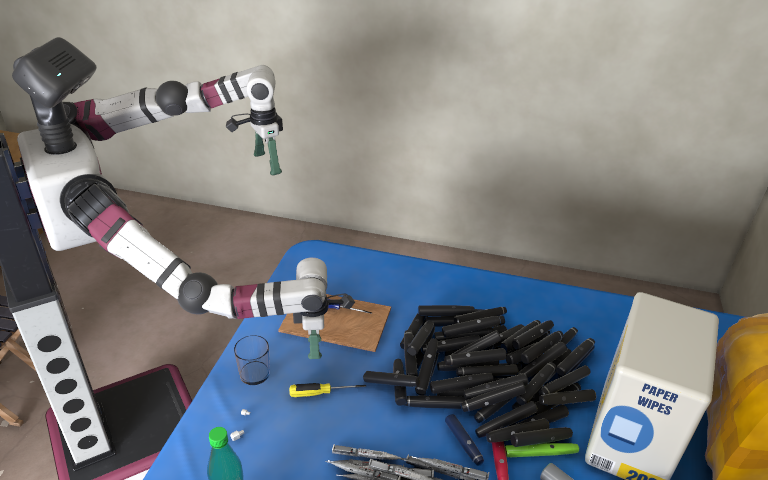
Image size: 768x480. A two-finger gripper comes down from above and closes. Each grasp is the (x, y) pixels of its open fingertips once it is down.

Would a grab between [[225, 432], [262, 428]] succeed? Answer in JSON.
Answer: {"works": false, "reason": "finger_hits_object"}

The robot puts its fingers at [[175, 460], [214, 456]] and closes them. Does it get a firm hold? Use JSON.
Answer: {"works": false, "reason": "finger_hits_object"}

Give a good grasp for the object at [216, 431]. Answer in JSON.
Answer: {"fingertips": [[205, 449], [234, 441]]}

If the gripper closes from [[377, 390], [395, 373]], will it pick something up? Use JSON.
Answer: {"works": true}

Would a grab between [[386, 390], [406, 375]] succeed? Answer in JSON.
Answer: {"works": true}

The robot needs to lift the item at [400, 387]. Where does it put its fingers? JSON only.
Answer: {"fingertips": [[385, 394], [386, 369]]}

